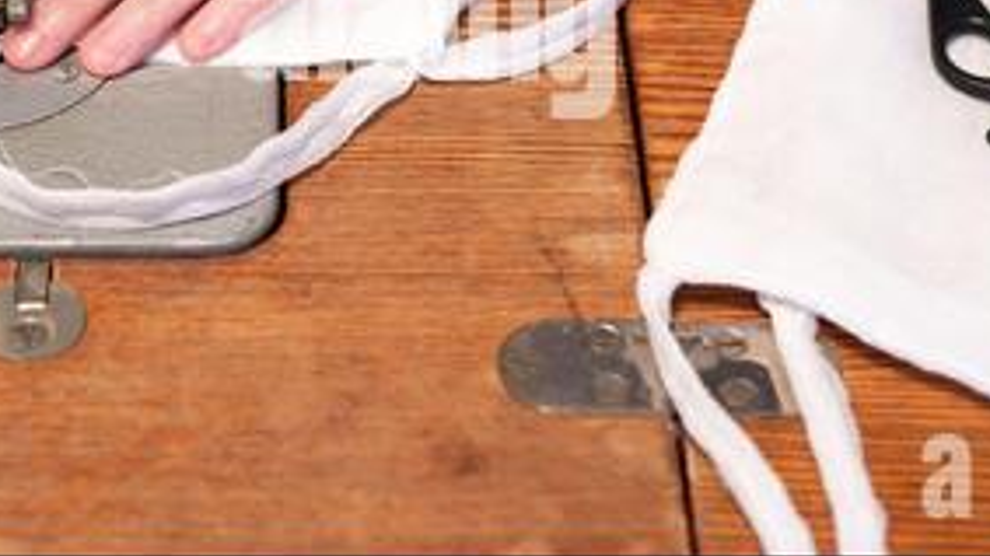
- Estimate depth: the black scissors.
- About 115.3 centimeters from the camera.
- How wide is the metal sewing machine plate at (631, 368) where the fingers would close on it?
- Around 3.2 centimeters, I'd say.
